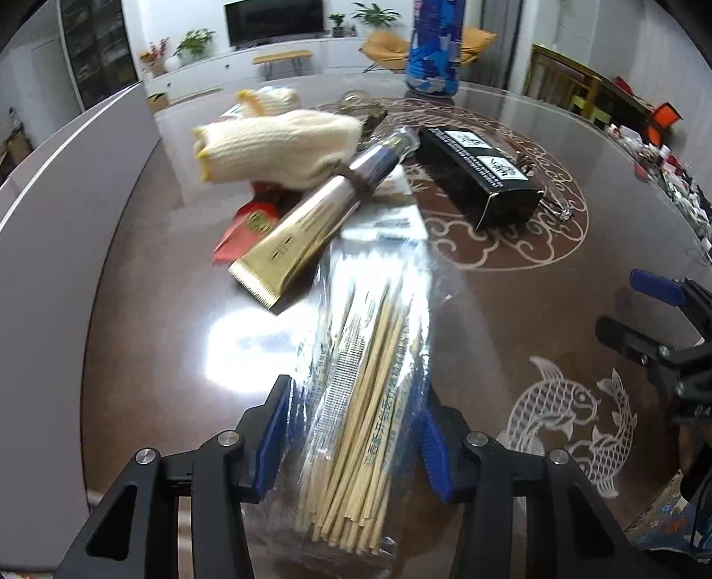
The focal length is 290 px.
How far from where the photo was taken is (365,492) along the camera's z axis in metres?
0.08

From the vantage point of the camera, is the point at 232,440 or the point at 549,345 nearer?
the point at 232,440

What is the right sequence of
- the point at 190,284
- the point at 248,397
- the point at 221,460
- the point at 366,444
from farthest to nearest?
the point at 190,284, the point at 248,397, the point at 366,444, the point at 221,460

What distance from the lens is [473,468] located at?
63 mm

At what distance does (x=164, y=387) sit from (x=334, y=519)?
10.4 centimetres

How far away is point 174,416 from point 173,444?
0.01m

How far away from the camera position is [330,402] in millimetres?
97

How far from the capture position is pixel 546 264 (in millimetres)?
166

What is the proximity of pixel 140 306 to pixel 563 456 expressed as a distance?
22.1 centimetres

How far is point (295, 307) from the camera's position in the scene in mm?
143

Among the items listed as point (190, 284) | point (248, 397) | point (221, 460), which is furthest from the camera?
point (190, 284)

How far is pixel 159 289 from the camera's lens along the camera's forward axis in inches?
6.07

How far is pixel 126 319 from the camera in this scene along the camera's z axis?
0.14m

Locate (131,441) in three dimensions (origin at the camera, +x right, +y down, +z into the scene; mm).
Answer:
(-116, 77, 101)

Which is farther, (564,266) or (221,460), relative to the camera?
(564,266)

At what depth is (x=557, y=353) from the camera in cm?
13.0

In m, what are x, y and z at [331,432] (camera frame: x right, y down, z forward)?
(-0.008, 0.049, 0.091)

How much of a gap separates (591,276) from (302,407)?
0.683 ft

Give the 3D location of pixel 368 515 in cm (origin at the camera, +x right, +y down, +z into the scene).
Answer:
(0.5, 7.4, 7.4)

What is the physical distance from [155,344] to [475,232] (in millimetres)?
210

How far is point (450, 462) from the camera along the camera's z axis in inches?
2.66

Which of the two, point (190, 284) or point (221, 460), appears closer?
point (221, 460)

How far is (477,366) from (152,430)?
16.4 cm
